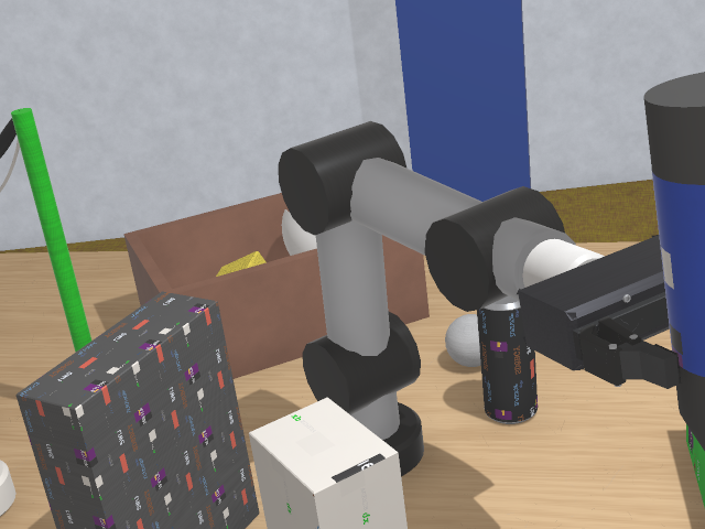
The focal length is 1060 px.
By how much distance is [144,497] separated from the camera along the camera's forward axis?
816 mm

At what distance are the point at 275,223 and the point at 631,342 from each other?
788 mm

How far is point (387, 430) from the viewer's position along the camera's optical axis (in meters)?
0.976

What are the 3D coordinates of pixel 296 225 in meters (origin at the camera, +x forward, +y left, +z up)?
(1.229, 0.064, 0.045)

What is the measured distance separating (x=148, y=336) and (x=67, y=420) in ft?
0.328

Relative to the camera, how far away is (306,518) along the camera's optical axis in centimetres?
72.2

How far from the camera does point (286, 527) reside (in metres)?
0.764

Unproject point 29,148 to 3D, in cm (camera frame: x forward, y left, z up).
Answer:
(101.1, 30.6, 11.0)

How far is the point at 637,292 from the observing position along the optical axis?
0.648m

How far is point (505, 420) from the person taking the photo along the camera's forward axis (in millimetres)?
1029

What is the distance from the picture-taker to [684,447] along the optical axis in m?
0.967

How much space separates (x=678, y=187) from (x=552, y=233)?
8.54 inches

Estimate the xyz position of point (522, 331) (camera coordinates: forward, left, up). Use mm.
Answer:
(989, -160, -63)

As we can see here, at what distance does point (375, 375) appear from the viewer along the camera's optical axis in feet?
3.072

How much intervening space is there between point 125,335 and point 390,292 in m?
0.447

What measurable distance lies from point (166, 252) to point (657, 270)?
2.488 feet

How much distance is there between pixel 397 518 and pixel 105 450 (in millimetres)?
216

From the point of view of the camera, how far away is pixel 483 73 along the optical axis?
269.8cm
